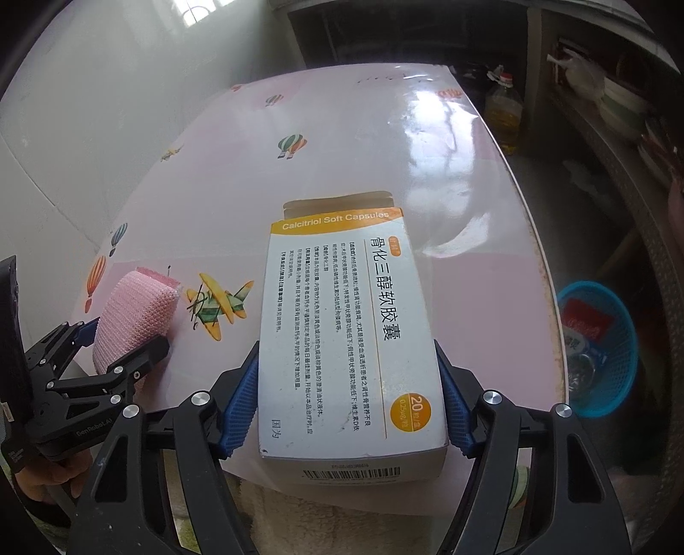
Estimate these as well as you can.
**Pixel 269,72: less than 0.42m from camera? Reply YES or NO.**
NO

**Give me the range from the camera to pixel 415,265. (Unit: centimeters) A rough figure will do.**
12

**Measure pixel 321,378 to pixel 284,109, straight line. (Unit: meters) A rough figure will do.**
0.30

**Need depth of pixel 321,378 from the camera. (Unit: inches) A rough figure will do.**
4

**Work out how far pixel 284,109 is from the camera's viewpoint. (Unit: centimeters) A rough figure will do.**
26

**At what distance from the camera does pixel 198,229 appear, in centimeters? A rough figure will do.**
17

